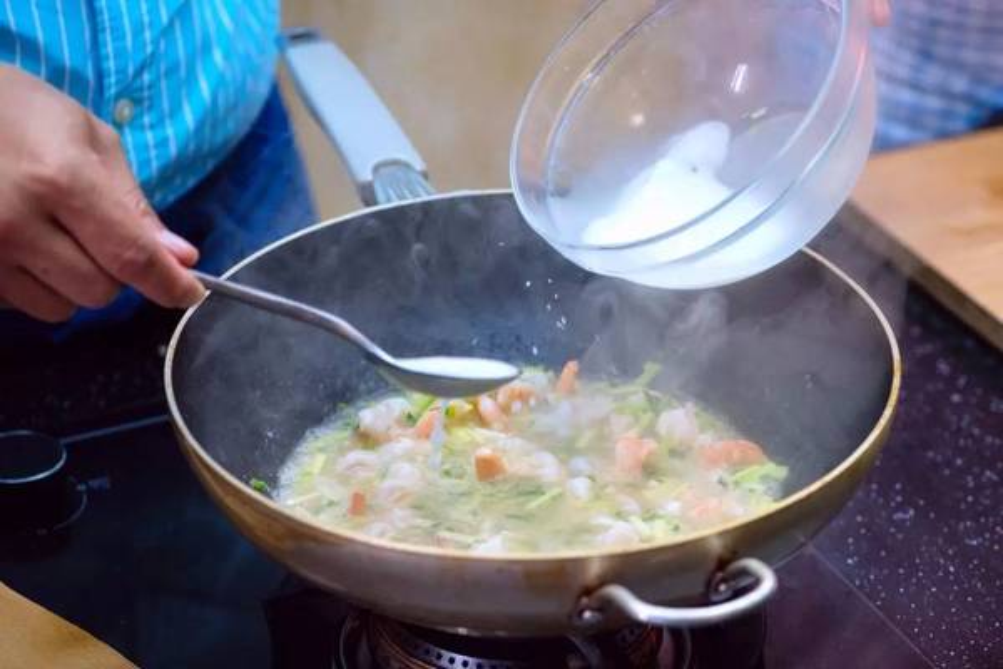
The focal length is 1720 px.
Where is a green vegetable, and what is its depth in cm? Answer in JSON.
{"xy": [758, 477], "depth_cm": 77.7}
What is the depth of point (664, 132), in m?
0.78
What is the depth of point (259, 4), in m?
0.93
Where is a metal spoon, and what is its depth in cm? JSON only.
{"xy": [390, 367], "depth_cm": 72.1}
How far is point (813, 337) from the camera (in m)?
0.77
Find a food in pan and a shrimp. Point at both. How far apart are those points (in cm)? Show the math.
Food in pan: at (527, 467), depth ≈ 78.7 cm
Shrimp: at (731, 454), depth ≈ 79.1 cm
Offset in the image plane ≈ 9.4 cm
Depth offset = 79.1 - 78.7 = 0.4 cm
Straight-line distance = √(offset in the image plane² + depth offset²) = √(9.4² + 0.4²) = 9.4 cm
